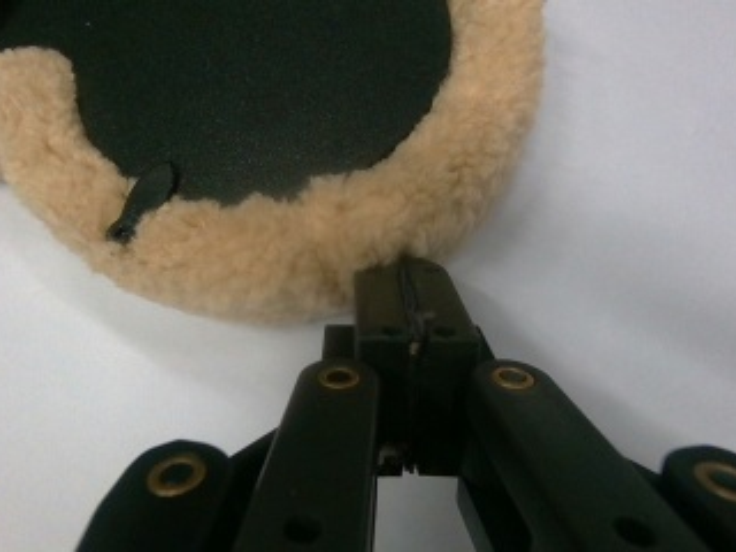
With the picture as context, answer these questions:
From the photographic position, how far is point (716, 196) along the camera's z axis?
12.6 cm

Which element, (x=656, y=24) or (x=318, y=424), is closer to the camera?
(x=318, y=424)

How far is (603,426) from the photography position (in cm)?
10.8

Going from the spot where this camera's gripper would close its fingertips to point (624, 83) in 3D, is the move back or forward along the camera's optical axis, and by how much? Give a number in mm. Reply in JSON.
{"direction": "forward", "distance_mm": 26}

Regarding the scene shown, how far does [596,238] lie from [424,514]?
0.075 metres

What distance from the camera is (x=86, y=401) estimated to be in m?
0.114

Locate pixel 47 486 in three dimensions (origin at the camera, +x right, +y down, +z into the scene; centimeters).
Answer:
(-7.1, 4.7, 10.7)

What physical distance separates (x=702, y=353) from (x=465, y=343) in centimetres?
7.1

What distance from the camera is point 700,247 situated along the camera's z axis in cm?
12.1

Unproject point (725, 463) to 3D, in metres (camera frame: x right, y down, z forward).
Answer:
(0.041, 0.021, 0.059)

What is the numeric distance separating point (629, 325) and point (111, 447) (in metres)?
0.120

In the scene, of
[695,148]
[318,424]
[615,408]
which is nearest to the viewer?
[318,424]

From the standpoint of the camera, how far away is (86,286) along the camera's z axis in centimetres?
12.4

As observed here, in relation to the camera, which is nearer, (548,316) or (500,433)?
(500,433)

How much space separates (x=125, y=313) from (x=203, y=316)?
26 mm

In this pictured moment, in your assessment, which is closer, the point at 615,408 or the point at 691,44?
the point at 615,408

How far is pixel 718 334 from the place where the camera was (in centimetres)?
11.4

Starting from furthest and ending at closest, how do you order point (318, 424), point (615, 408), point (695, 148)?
point (695, 148), point (615, 408), point (318, 424)

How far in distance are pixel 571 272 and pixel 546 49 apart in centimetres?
6.8

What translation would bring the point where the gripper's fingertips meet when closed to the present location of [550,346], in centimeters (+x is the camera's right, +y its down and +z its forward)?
(3.7, 0.9, 0.1)

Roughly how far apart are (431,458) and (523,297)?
0.174ft

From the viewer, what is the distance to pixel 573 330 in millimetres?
115

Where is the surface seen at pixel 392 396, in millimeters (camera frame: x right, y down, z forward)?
(4, 18, 76)

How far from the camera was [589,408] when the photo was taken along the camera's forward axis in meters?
0.109

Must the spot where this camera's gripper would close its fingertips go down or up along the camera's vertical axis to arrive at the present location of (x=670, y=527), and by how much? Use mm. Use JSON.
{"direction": "down", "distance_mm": 17}

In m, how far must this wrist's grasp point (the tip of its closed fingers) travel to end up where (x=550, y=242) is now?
0.044

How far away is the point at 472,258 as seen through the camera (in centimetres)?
11.2
